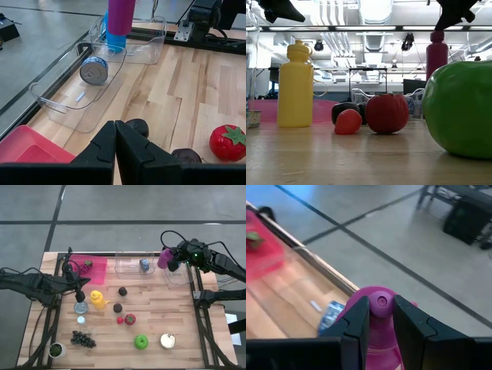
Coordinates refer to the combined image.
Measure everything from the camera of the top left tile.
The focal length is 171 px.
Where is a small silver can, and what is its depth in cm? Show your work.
Position in the image: (94, 71)
Endpoints: (79, 70), (108, 70)
Span in pixels = 108 - 79 = 29 px
Actual span ~ 8.6 cm
Distance = focal length * actual span / span in pixels = 171 * 8.6 / 29 = 50.7 cm
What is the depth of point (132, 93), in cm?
50.7
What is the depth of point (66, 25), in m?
3.009
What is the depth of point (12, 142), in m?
0.373
